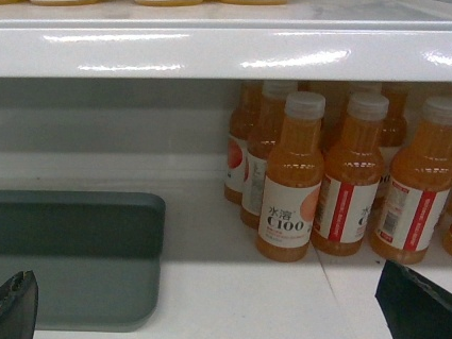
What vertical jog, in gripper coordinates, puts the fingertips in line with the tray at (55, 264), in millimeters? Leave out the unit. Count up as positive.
-258

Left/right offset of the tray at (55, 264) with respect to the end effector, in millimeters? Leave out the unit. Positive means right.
-143

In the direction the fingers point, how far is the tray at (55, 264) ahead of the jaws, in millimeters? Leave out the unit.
307

